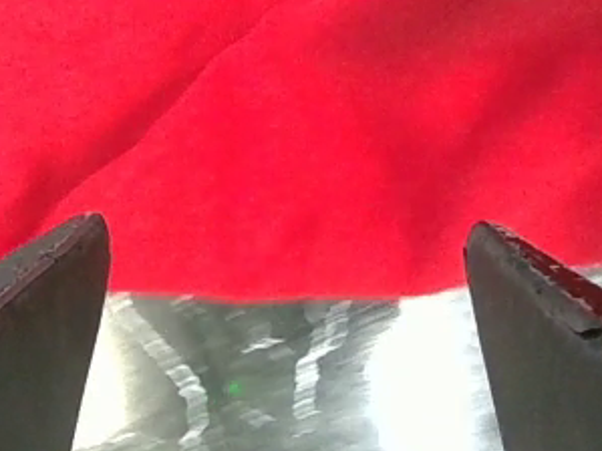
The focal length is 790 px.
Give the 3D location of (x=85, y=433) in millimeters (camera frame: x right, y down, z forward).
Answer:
(-80, 76, 298)

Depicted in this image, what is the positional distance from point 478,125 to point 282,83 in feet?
0.237

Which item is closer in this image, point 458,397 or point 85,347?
point 85,347

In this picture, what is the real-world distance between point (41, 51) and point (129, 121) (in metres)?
0.041

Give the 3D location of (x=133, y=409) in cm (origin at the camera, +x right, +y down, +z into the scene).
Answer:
(-6.2, 6.7, 29.8)

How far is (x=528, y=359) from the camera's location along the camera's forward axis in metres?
0.120

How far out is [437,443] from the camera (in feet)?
0.981

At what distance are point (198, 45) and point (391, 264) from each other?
0.353ft

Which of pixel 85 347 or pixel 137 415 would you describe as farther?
pixel 137 415

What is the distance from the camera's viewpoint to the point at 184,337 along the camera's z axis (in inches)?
11.69

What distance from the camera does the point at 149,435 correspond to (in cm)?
29.8

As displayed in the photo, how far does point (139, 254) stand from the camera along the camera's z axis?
28.8 cm

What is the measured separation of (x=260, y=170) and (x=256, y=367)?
0.073 m

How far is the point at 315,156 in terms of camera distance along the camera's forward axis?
28.5 centimetres

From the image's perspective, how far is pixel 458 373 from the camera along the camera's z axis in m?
0.298

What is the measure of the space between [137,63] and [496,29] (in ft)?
0.428

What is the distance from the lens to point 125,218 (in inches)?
11.29

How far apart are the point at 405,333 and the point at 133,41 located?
5.80 inches

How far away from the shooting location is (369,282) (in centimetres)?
29.4

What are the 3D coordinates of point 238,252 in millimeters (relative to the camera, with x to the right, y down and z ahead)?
(-23, 9, 291)
